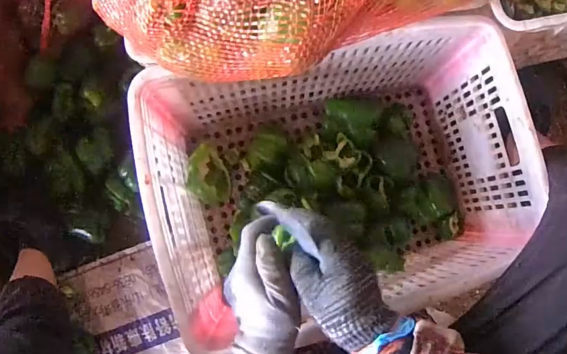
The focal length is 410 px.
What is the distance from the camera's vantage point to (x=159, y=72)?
521 millimetres

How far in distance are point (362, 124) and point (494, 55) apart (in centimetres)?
27.8

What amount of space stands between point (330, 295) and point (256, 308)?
75mm

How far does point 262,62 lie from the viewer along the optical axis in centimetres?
40.4

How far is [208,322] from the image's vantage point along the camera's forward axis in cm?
58.3

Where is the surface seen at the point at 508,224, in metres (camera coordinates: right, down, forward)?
(0.379, 0.090, 0.629)

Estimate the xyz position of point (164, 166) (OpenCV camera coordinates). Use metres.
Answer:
(-0.184, -0.012, 0.611)

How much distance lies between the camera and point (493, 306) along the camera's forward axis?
1.371ft

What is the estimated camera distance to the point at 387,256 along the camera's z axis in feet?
2.416

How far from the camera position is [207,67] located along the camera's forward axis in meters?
0.413

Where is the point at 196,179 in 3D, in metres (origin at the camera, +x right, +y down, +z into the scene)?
(-0.161, 0.006, 0.746)

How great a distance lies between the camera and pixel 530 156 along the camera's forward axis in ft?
1.713

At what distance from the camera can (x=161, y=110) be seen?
2.071 ft

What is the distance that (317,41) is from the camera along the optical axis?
39.2cm
